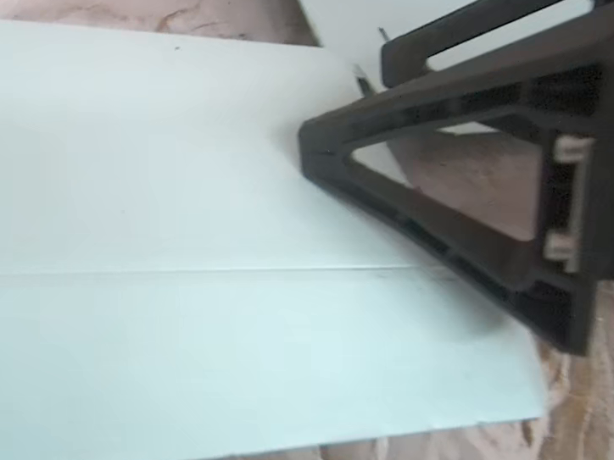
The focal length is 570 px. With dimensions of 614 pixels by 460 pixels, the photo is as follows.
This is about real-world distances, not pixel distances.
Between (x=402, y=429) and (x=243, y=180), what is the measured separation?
0.235ft

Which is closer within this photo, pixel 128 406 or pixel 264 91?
pixel 128 406

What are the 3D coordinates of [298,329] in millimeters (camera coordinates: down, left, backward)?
(23, 4, -143)

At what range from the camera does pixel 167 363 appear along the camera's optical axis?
0.12m

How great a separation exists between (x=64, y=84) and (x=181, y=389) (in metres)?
0.09

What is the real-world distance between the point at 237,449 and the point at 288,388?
0.060 feet

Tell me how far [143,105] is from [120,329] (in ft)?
0.23

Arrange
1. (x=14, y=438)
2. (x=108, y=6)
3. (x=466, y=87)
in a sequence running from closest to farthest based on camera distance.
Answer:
1. (x=14, y=438)
2. (x=466, y=87)
3. (x=108, y=6)

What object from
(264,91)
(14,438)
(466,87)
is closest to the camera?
(14,438)

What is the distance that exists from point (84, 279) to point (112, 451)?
0.04m

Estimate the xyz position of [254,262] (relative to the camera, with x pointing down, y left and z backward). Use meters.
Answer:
(0.008, 0.015, -0.148)

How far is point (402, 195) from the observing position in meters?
0.16

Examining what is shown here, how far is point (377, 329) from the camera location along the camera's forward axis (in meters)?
0.15

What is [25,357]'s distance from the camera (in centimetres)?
11.0

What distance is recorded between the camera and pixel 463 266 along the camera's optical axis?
15.6 centimetres

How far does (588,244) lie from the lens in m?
0.13

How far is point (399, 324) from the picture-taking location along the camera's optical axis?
0.16m

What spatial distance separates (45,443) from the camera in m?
0.10

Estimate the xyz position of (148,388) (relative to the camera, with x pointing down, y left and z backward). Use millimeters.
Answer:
(32, 35, -119)

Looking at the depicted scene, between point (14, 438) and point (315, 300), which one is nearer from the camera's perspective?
point (14, 438)

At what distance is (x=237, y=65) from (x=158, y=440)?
0.12 m

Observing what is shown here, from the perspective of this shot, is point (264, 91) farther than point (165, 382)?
Yes

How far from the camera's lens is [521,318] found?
0.487 feet
